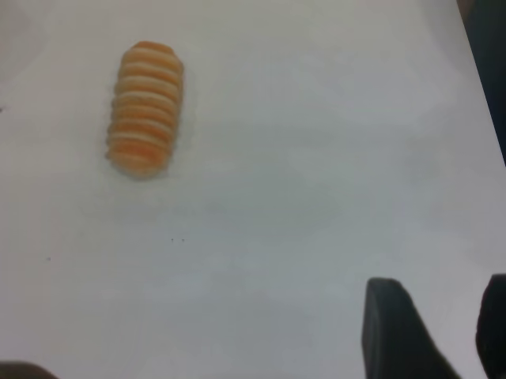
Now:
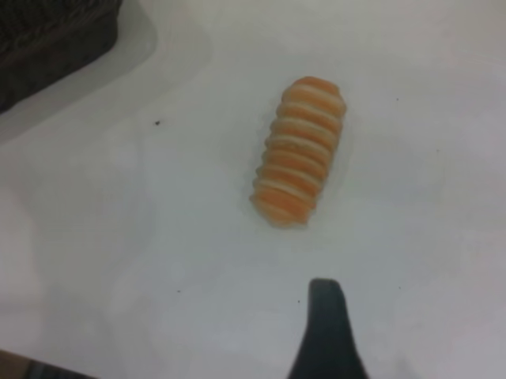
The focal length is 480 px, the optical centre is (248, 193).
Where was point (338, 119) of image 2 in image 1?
[177, 74]
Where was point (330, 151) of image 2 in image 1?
[175, 103]
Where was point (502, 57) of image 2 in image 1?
[306, 12]
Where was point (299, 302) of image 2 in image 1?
[171, 240]
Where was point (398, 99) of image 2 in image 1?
[228, 57]
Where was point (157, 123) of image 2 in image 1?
[2, 110]
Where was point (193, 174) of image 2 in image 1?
[45, 148]
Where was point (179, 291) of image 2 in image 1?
[49, 258]
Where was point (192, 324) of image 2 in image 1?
[69, 285]
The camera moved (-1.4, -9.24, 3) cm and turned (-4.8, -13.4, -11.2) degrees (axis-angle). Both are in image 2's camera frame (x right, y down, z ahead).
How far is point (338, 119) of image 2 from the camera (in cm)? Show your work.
Same point in image 1: (177, 74)
Lens distortion: small
Without the rotation = (177, 74) rotated by (4.8, 13.4, 11.2) degrees = (318, 30)
Parallax in y = 30 - 119 = -89 px
Pixels from centre = 30 - 193 = -163 px
Depth = (focal length · move down - pixels from centre · move ahead) / parallax = (480 · (-9.24) - (-163) · 3) / (-89) = (-4435.2 - (-489)) / (-89) = -3946.2 / (-89) = 44.3 cm
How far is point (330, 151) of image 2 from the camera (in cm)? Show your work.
Same point in image 1: (175, 103)
Lens distortion: small
Without the rotation = (175, 103) rotated by (4.8, 13.4, 11.2) degrees = (310, 59)
Parallax in y = 59 - 151 = -92 px
Pixels from centre = 59 - 193 = -134 px
Depth = (focal length · move down - pixels from centre · move ahead) / parallax = (480 · (-9.24) - (-134) · 3) / (-92) = (-4435.2 - (-402)) / (-92) = -4033.2 / (-92) = 43.8 cm
